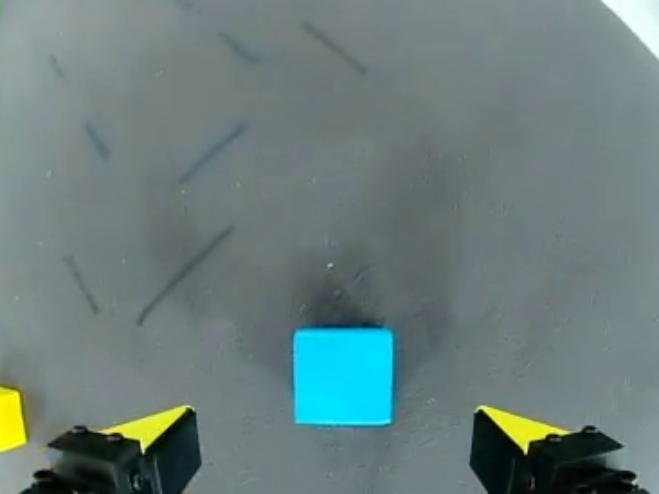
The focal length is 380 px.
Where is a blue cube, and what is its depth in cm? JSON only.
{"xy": [343, 365], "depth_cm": 11.1}
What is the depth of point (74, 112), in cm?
15.7
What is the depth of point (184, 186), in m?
0.151
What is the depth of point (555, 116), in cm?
15.0
